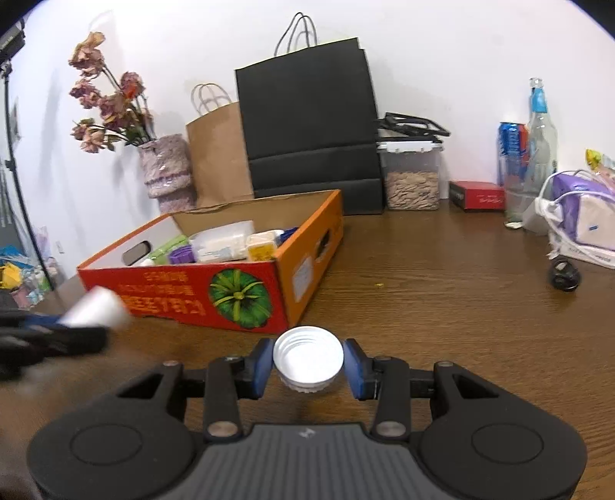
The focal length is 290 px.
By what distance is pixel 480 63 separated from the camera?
0.359m

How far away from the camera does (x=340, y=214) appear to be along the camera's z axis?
0.381 m

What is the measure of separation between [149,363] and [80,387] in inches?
3.48

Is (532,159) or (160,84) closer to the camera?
(532,159)

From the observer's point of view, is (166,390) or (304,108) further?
(304,108)

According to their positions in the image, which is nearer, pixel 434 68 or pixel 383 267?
pixel 383 267

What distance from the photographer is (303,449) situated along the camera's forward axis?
0.050 m

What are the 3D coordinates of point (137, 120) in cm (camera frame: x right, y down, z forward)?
(-42.4, -38.8, 53.4)

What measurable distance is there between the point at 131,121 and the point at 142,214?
1.331 ft

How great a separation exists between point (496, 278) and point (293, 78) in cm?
44.9

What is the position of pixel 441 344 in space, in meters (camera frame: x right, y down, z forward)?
(0.099, 0.049, 0.193)

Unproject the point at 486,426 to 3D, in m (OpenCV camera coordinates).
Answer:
(0.041, 0.034, 0.050)

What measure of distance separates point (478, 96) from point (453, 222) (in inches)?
11.34

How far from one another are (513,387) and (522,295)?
115 millimetres

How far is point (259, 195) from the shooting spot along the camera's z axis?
550mm

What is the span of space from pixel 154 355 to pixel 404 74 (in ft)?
1.997

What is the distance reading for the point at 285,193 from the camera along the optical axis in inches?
20.80

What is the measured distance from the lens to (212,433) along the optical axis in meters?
0.054

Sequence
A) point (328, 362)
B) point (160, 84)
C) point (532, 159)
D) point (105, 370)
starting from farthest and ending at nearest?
point (160, 84), point (532, 159), point (105, 370), point (328, 362)

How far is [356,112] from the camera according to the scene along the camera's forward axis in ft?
1.354

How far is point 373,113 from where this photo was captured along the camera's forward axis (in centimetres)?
41.0

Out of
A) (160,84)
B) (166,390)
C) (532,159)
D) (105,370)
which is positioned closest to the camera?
(166,390)

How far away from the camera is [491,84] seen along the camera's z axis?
37.4cm
